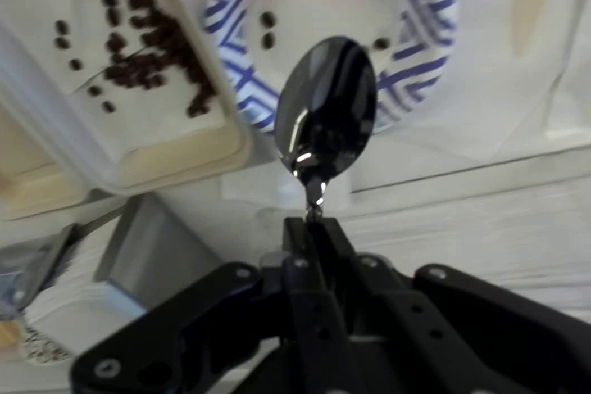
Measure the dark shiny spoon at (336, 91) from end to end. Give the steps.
True span ≈ 4.9 cm
Endpoints: (295, 176), (360, 45)
Span in the image = √((360 - 295)² + (176 - 45)²) = 146 px
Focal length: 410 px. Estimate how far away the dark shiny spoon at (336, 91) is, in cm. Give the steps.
Distance from the camera = focal length · true span / span in the image = 410 · 4.9 / 146 = 13.8 cm
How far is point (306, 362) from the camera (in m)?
0.08
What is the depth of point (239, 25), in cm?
27.5
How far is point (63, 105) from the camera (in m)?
0.34
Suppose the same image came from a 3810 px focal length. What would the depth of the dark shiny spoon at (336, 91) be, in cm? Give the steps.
Distance from the camera = focal length · true span / span in the image = 3810 · 4.9 / 146 = 127.9 cm
